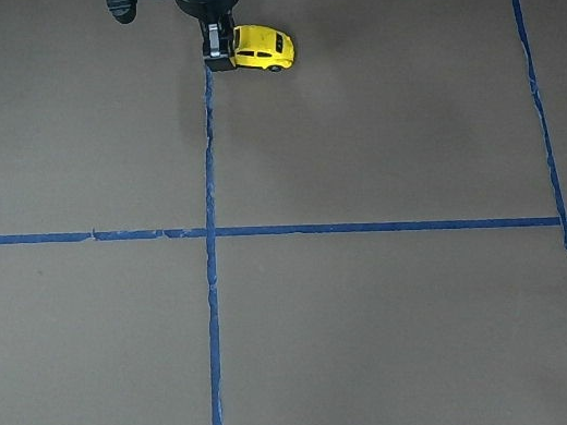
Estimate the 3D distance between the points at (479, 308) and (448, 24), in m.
0.36
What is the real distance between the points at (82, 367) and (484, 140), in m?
0.52
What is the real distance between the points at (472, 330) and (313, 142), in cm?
27.2
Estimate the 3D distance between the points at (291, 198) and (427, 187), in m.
0.16
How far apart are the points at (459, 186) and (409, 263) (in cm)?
11.5
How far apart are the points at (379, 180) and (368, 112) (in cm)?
8.7
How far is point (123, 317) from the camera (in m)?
0.79
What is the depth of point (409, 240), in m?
0.84
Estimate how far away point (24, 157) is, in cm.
86.1
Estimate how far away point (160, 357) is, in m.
0.78
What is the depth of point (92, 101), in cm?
88.9
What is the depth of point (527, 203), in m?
0.86
